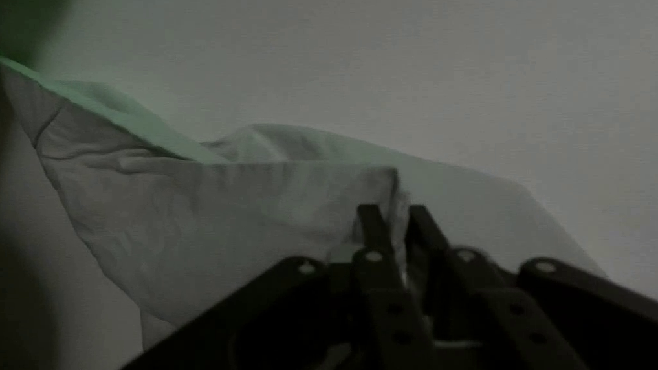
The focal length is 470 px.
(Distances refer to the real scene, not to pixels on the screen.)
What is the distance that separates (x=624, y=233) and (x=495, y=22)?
0.396 feet

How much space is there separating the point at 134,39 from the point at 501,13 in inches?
10.38

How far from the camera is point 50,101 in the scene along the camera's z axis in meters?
0.342

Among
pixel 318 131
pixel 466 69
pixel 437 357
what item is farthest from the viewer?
pixel 318 131

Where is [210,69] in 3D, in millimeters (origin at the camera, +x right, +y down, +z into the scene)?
(-83, -81, 331)

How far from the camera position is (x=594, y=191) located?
239 mm

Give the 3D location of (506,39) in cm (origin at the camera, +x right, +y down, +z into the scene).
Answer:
(9.0, -7.4, 24.7)

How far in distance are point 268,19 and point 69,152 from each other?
0.590 feet

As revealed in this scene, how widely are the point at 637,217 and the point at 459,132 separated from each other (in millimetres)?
91

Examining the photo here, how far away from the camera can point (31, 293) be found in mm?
474

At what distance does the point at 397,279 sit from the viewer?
11.9 centimetres

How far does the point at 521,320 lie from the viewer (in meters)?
0.096

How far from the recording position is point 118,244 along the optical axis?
0.306m

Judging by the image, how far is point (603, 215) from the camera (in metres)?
0.238

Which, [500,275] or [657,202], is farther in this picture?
[657,202]

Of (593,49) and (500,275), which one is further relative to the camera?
(593,49)

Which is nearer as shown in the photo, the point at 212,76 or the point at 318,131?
the point at 318,131

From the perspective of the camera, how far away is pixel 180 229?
276 millimetres

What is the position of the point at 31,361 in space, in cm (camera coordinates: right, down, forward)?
(-32.0, 19.1, 49.2)

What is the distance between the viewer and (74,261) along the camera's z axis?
0.434m

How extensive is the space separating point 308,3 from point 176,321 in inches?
8.13

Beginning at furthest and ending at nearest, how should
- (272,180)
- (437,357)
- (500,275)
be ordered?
(272,180) → (500,275) → (437,357)

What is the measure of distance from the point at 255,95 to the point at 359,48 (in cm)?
7.8
